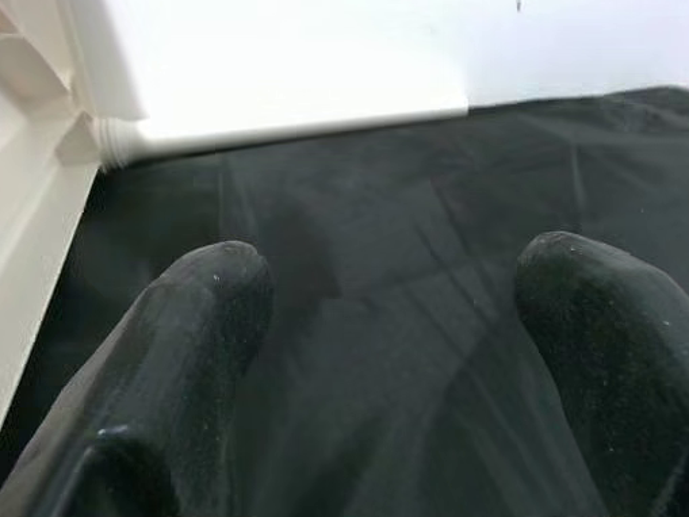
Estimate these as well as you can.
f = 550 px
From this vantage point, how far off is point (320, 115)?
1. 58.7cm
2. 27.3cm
1

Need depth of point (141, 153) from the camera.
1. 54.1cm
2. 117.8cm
1

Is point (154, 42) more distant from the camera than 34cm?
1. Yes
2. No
1

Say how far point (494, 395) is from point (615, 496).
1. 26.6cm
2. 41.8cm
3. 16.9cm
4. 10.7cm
3

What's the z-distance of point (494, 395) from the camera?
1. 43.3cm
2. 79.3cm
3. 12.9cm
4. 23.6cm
4

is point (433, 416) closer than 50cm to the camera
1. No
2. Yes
2

